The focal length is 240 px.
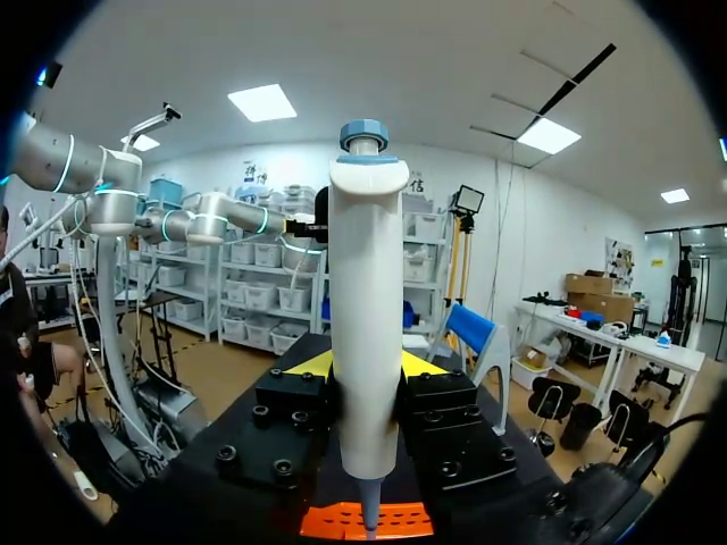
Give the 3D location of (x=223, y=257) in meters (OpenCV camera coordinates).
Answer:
(-1.703, -0.099, 2.445)

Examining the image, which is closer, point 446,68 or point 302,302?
point 446,68

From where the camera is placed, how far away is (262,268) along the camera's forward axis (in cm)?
225.3

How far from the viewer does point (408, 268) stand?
7.008 ft

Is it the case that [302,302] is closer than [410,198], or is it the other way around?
[302,302]

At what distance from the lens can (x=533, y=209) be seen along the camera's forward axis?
2.643m

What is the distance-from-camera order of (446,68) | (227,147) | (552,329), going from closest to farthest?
(446,68) → (552,329) → (227,147)

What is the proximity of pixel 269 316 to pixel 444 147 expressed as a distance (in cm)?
297.5

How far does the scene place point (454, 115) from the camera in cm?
194.5

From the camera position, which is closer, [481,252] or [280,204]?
[280,204]

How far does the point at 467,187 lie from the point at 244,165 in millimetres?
2819

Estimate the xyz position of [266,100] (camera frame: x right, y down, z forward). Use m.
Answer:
(-1.009, -1.633, 1.798)

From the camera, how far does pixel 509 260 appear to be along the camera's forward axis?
265.7 centimetres

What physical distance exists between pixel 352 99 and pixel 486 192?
1.932m

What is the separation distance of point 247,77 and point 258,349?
280.2 cm

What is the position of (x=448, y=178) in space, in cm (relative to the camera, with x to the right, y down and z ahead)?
(97.3, -106.1, 268.5)

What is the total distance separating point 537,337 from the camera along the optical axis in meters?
2.564

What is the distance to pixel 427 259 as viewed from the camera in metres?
2.095

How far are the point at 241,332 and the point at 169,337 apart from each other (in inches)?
40.20

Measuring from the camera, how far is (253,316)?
2.536 metres

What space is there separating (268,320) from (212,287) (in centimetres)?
93.3

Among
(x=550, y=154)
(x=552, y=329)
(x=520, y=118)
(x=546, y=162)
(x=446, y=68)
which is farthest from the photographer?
(x=552, y=329)

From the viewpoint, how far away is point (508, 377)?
383 millimetres
